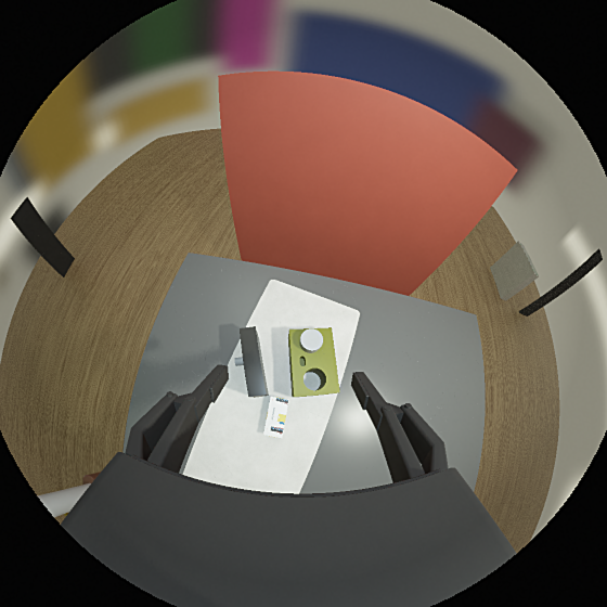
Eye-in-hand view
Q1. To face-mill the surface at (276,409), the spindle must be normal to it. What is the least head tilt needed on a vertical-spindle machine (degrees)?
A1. 0

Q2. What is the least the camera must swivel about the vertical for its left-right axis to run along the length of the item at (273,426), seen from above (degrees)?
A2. 81

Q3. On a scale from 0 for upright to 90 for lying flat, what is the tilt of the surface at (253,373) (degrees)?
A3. 90

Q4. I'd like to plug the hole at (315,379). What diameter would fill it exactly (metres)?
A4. 0.04

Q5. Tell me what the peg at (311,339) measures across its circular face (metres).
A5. 0.04

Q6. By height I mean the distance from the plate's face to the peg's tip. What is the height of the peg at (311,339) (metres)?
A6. 0.02

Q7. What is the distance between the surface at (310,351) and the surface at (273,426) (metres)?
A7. 0.14

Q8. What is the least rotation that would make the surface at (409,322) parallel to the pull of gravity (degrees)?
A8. 90

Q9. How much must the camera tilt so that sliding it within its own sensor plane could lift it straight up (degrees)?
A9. 62

